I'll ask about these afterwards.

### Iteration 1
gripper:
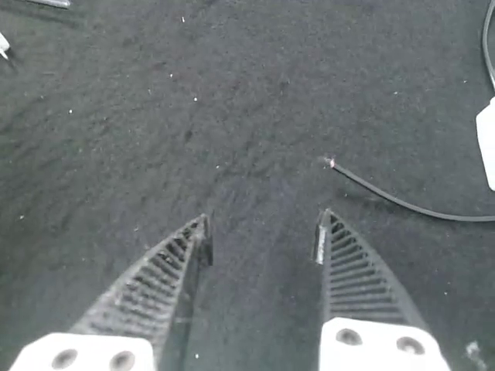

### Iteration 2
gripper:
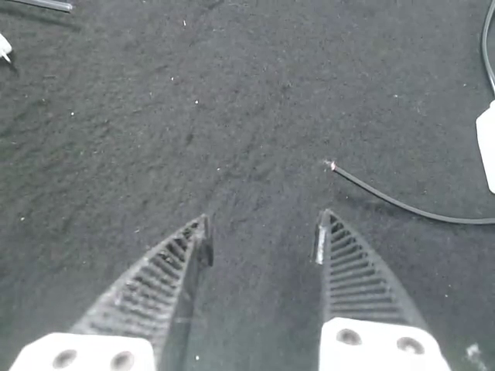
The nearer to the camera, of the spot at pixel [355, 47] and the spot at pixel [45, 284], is the spot at pixel [45, 284].
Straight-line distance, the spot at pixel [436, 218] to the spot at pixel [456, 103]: 7.8 cm.
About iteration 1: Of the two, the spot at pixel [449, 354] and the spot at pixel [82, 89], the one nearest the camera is the spot at pixel [449, 354].
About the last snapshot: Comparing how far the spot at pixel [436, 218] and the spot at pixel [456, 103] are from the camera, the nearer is the spot at pixel [436, 218].
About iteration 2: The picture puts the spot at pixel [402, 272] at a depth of 17.6 cm.
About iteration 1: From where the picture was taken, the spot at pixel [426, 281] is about 17.4 cm away.
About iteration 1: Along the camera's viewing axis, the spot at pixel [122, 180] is 18.9 cm out.
